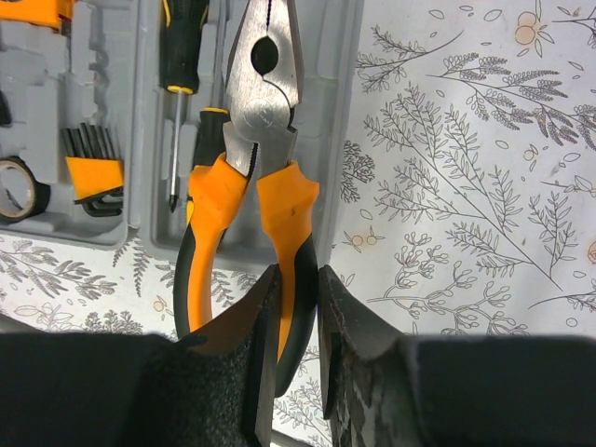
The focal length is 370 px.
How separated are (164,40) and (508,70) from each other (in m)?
0.200

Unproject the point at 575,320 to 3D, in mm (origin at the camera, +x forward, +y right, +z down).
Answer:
(222, 168, 57)

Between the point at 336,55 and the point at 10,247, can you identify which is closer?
the point at 336,55

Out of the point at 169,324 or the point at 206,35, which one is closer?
the point at 206,35

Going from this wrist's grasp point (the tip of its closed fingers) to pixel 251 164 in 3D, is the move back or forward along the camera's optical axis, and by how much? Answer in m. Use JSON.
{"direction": "back", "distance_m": 0.028}

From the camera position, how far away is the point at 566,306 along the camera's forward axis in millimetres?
221

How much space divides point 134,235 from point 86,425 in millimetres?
226

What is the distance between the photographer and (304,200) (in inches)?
4.86

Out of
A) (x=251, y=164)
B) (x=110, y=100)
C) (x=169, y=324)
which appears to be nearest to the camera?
(x=251, y=164)

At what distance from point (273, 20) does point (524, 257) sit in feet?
0.660

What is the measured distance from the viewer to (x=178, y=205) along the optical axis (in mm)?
231

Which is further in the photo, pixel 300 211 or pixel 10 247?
pixel 10 247

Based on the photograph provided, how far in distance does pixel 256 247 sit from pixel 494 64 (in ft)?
0.578

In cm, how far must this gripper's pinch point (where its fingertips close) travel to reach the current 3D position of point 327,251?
8.4

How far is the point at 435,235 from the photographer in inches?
8.91

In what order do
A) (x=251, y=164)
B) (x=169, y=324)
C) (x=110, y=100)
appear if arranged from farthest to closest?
(x=169, y=324), (x=110, y=100), (x=251, y=164)

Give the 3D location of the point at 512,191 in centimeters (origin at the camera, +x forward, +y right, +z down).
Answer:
(21.6, 12.6, -2.2)

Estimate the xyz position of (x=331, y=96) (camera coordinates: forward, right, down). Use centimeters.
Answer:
(21.4, 1.8, -7.7)

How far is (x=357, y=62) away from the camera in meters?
0.219

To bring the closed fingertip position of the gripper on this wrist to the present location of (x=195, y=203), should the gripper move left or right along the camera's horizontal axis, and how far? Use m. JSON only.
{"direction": "left", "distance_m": 0.036}

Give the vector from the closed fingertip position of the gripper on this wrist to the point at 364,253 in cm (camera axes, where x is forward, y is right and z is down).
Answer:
(8.5, 4.1, -0.2)

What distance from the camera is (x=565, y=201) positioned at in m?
0.213

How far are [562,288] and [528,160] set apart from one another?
0.266 ft

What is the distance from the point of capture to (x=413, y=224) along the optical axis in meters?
0.227

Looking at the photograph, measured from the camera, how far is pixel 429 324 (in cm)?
23.5

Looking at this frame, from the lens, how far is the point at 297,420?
258 millimetres

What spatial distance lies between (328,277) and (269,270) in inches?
0.91
